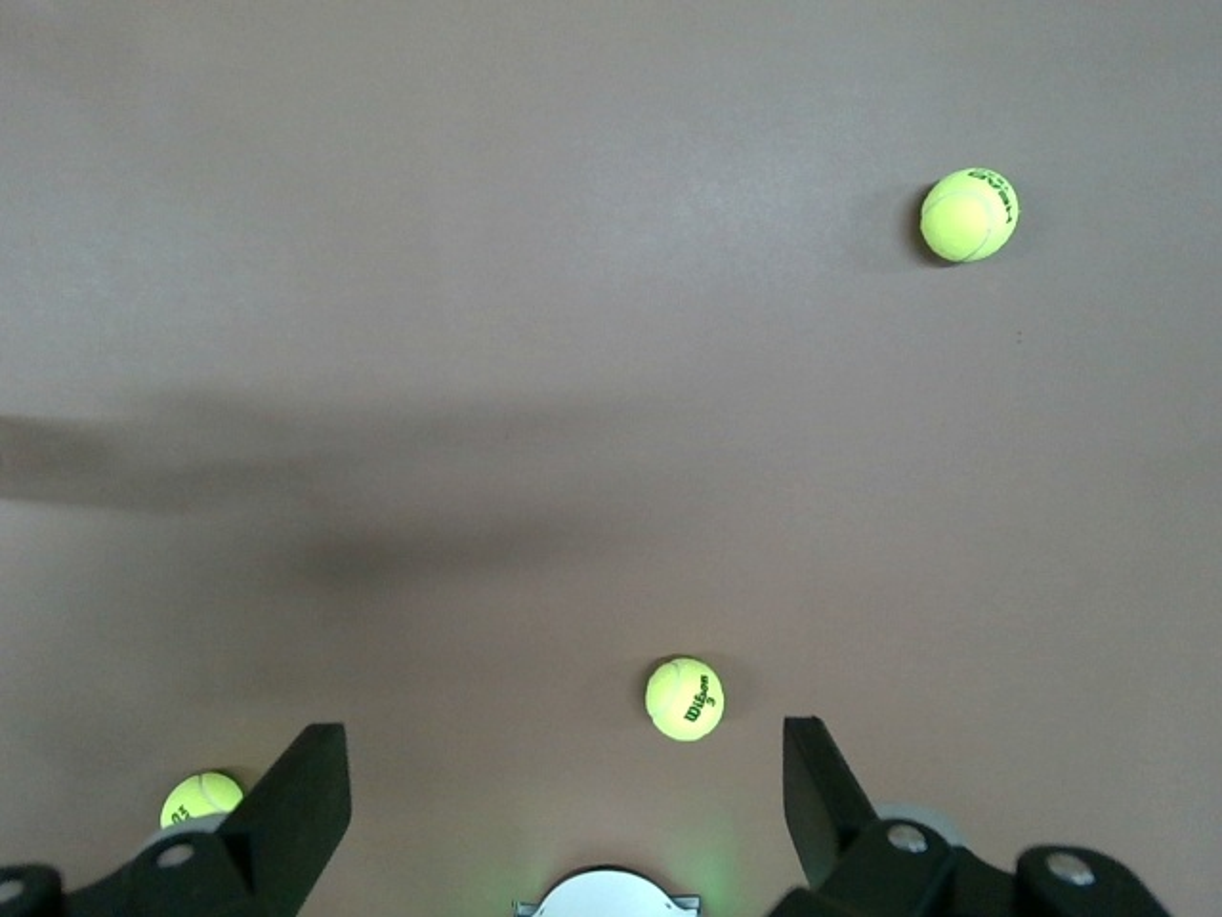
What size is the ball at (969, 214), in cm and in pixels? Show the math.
Real size: about 6.4 cm
Opposite edges: (969, 169), (969, 260)
Size in the image = 260 - 169 = 91 px
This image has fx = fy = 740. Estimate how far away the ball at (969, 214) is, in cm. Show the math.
Distance = focal length * real size / size in the image = 740 * 6.4 / 91 = 52.0 cm
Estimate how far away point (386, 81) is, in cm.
56.6
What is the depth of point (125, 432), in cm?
63.5
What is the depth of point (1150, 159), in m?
0.566
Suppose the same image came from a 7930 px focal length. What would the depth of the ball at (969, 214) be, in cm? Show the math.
Distance = focal length * real size / size in the image = 7930 * 6.4 / 91 = 557.7 cm
